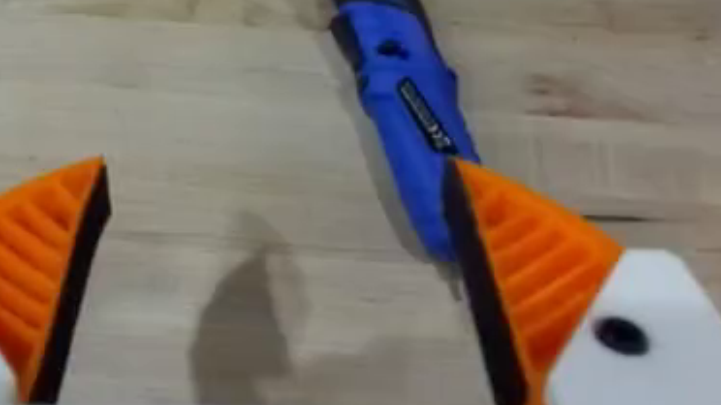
From where the picture was taken, the screwdriver located at column 398, row 78 is about 382 mm away.
The photo places the point at column 113, row 200 at a depth of 394 mm.
Relative to the camera, the point at column 363, row 291 sits at a depth of 397 mm.
The camera sees the point at column 340, row 80 at a depth of 423 mm.
The depth of the point at column 138, row 386 is 374 mm.
